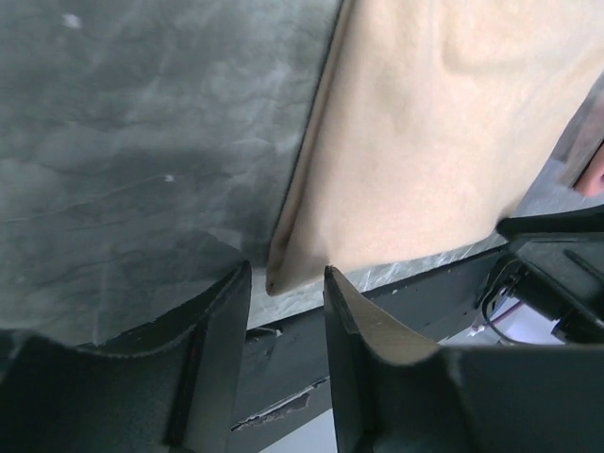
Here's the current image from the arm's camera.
**Q: distance between pixel 534,276 and pixel 549,142?
1) 3.6 inches 2) 5.8 inches 3) 9.1 inches**
3)

**Which would the camera see as farther away: pixel 460,249 or pixel 304,327?
1) pixel 304,327 2) pixel 460,249**
2)

**Depth check: is pixel 534,276 in front of pixel 403,120 from the camera's point of view?
1) No 2) Yes**
1)

**Can you tell if pixel 549,142 is more than 5 inches away from the camera?
1) No 2) Yes**
2)

**How far does the camera sit from pixel 366,399?
1) 3.5 inches 2) 1.1 inches 3) 6.1 inches 4) 2.0 inches**
4)

